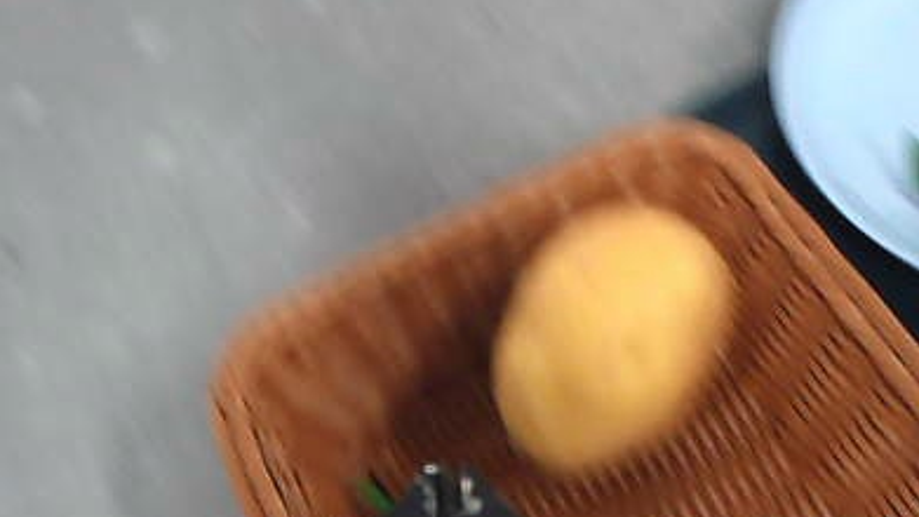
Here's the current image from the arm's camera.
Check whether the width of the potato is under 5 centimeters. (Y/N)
N
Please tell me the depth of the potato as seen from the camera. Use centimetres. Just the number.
32.4
